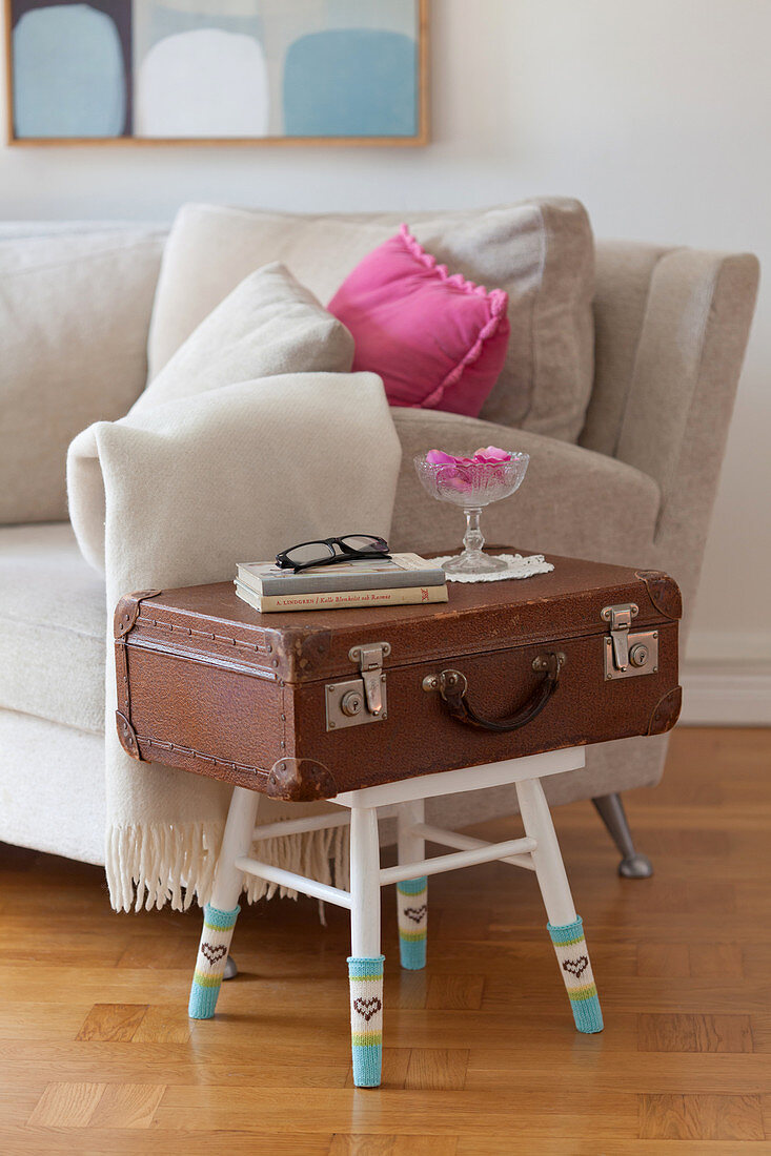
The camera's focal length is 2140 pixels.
Kindly provide the distance between the cream throw blanket at (197, 534) and the white sofa cushion at (458, 241).
[A] 0.70 meters [B] 1.47 meters [C] 2.13 meters [D] 1.01 meters
[A]
Kindly provide the distance between the book with worn cover at (343, 598) and the brown leather suitcase at (398, 678).
[A] 0.22 meters [B] 0.10 meters [C] 0.05 meters [D] 0.02 meters
[B]
Kindly provide the distance between the pink ruffled cushion at (424, 328) and the suitcase lid at (392, 625).
[A] 0.26 meters [B] 0.41 meters [C] 0.64 meters
[C]
Kindly provide the distance between the spot at pixel (9, 822) and the spot at pixel (28, 790).
[A] 0.11 meters [B] 0.06 meters
[B]
Kindly provide the distance between the spot at pixel (486, 906) and the spot at pixel (98, 293).
[A] 1.84 meters [B] 1.12 meters
[B]
What's the distance from my viewpoint to the brown leather suitcase?
[A] 6.55 meters [B] 2.17 meters [C] 4.53 meters [D] 3.13 meters
[B]
Which one is closer to the lens, the suitcase lid or the spot at pixel (28, 790), in this image?
[A] the spot at pixel (28, 790) [B] the suitcase lid
[B]
